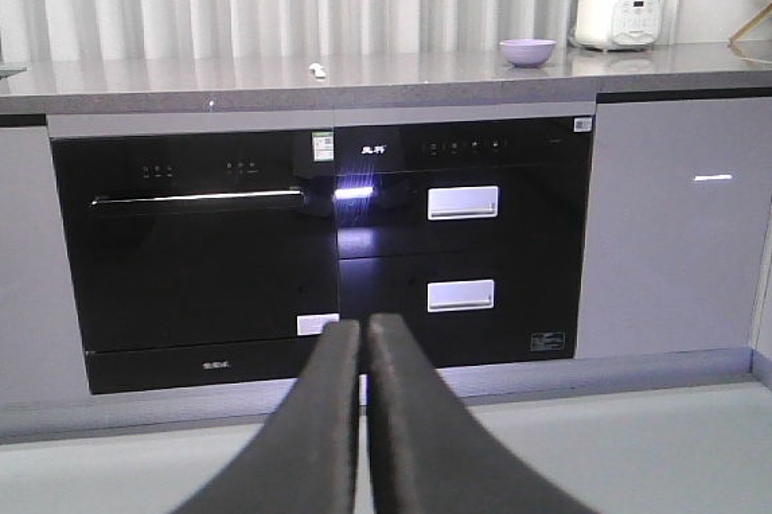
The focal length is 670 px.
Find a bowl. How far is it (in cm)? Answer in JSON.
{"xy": [525, 53], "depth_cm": 156.3}
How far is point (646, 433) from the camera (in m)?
1.562
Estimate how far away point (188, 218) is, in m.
1.440
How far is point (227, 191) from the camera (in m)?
1.440
